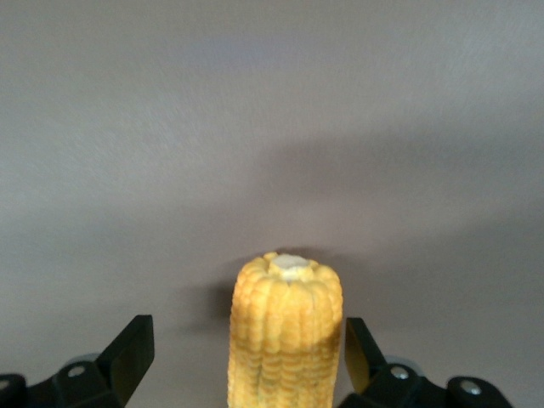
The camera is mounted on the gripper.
How far apart are the fingertips and the corn? In cm, please. Roughly is fine. Just the number.
Answer: 4
